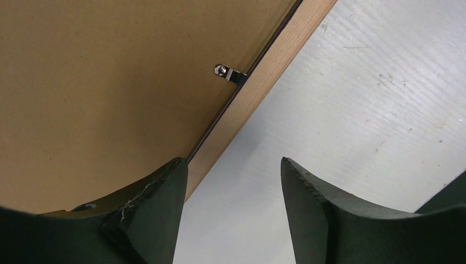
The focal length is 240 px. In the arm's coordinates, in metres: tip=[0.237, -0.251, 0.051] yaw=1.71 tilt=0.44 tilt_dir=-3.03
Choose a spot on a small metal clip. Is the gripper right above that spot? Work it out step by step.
Small metal clip: pixel (228, 73)
Where the gripper would land: (233, 140)
Offset right in the picture ≈ -0.002 m
Offset up in the picture ≈ 0.049 m
Picture right, in the arm's axes = (cos(yaw), sin(yaw)) = (cos(1.71), sin(1.71)) = (-0.139, 0.990)
Picture up, in the arm's axes = (-sin(yaw), cos(yaw)) = (-0.990, -0.139)
Move = offset right × picture right + offset up × picture up = -0.002 × (-0.139, 0.990) + 0.049 × (-0.990, -0.139) = (-0.048, -0.009) m
New position = tip + move = (0.237, -0.251) + (-0.048, -0.009) = (0.189, -0.260) m
Distance to move = √((-0.048)² + (-0.009)²) = 0.049 m
Lined up (within 0.02 m)? 0.049 ≥ 0.02, so no
